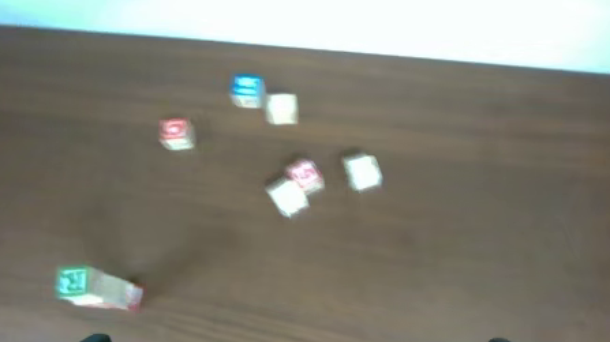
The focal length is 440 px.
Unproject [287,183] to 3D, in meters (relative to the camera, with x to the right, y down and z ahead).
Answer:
(-0.022, 0.016, 0.548)

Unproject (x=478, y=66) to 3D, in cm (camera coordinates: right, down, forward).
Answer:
(24.4, -14.7, 63.6)

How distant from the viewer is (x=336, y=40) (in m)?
0.67

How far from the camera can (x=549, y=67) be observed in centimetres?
66.2

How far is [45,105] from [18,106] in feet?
0.14

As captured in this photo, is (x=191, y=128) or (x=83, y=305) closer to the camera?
(x=83, y=305)

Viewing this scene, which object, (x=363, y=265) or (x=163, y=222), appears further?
(x=163, y=222)

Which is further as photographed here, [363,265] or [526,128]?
[526,128]

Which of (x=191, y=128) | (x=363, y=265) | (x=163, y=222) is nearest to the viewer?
(x=363, y=265)

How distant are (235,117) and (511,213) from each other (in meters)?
0.38

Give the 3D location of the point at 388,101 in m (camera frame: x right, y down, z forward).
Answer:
(0.115, -0.096, 0.623)

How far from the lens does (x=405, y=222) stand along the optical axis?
55.1cm

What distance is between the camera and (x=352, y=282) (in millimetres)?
525

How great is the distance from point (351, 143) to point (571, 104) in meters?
0.30

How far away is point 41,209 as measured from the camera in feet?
1.95

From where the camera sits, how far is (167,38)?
27.43 inches

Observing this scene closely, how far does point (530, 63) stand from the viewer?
2.167 ft

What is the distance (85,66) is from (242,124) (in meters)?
0.28

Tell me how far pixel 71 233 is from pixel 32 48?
1.110ft

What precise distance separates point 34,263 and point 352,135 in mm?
453

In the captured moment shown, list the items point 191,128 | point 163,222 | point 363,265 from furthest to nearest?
point 191,128 > point 163,222 > point 363,265

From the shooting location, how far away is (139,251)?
1.837 ft

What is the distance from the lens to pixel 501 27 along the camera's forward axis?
61.0cm
